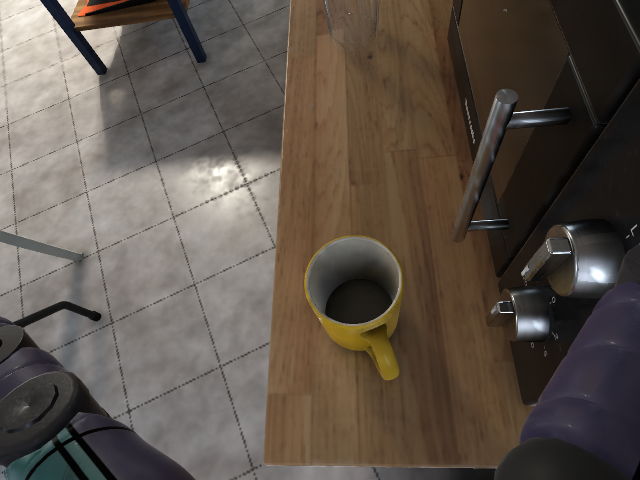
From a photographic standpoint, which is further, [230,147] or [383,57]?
[230,147]

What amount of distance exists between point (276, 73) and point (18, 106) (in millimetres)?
1348

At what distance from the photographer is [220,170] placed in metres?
1.695

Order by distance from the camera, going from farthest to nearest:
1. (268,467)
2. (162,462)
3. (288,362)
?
(268,467)
(288,362)
(162,462)

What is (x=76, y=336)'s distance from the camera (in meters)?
1.447

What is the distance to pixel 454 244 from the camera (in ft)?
1.402

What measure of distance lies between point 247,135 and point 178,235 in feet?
1.733

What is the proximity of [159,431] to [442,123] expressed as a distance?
1.243 metres

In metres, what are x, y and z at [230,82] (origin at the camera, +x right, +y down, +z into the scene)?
(-0.425, -0.748, 1.928)

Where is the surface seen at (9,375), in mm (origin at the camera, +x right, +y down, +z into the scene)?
(-50, 22, 65)

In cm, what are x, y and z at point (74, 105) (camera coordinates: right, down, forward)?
(-121.8, -66.7, 201.4)

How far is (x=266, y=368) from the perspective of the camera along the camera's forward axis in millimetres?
1301

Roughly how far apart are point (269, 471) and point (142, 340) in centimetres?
61.4

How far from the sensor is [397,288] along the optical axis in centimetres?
34.1

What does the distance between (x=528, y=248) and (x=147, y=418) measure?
4.359ft

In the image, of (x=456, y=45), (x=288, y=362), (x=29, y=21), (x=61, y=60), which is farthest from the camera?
(x=29, y=21)

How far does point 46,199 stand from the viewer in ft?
5.777

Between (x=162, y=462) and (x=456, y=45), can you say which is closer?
(x=162, y=462)

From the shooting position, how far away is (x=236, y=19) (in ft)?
7.022

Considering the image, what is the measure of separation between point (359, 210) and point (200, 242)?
1199 millimetres

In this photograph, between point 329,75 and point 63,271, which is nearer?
point 329,75

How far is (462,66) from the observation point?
0.469 meters

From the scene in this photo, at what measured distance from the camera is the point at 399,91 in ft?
1.753
